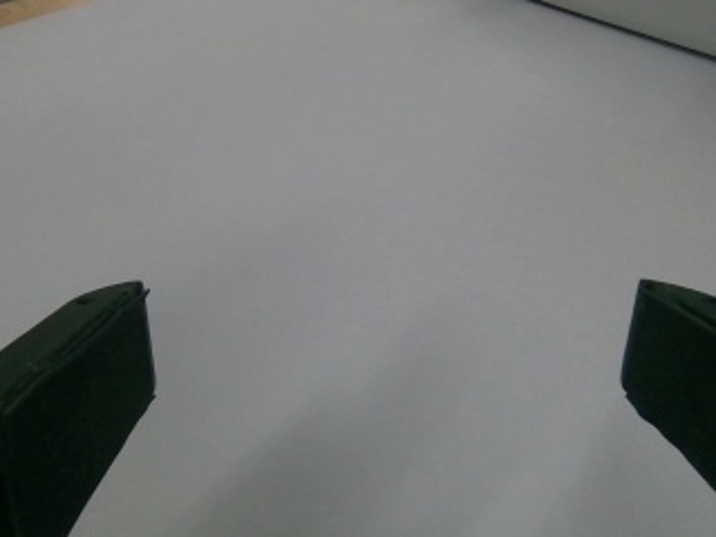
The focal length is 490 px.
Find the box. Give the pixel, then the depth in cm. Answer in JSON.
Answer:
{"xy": [688, 27], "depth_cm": 31.3}

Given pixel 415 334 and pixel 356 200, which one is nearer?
pixel 415 334

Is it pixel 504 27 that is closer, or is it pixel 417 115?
pixel 417 115

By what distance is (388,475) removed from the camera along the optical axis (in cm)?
13.4

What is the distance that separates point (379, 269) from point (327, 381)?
5.0 centimetres

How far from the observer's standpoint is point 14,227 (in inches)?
7.26

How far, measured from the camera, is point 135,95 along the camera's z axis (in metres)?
0.252

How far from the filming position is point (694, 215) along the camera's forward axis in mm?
217

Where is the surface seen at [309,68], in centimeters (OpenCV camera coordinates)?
(-2.8, -11.7, 28.1)

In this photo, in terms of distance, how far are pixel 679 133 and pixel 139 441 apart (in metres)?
0.288

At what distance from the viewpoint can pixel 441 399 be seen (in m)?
0.150

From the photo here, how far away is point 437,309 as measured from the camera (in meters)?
0.173

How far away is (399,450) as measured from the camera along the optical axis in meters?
0.139

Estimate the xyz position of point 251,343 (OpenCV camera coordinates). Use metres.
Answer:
(-0.035, 0.025, 0.158)

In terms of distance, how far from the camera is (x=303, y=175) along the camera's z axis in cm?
21.7

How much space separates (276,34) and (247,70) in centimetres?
4.9

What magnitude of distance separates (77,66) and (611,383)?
307 millimetres

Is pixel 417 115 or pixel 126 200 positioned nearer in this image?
pixel 126 200
